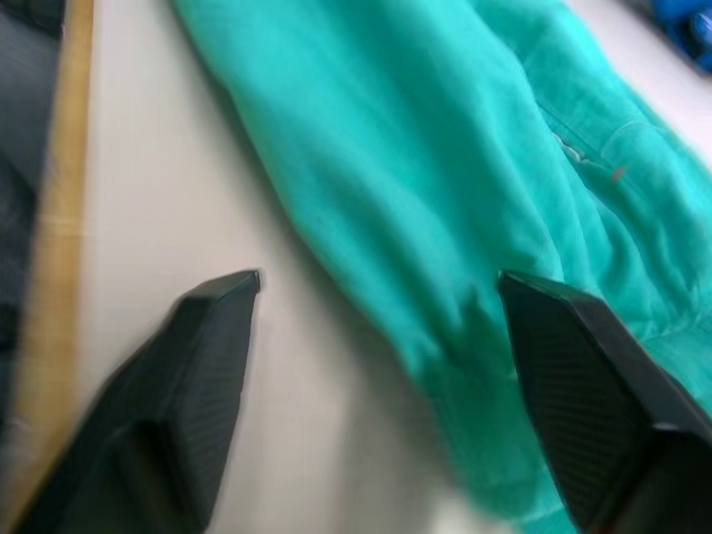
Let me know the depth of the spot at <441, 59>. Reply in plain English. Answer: Looks like 4.9 in.
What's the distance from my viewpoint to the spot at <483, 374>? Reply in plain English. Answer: Looks like 3.9 in.
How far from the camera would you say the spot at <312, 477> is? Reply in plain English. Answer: I'd estimate 3.6 in.
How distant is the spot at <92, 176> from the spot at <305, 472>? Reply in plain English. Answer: Close to 3.4 in.
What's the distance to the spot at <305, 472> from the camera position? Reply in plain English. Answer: 3.6 in.
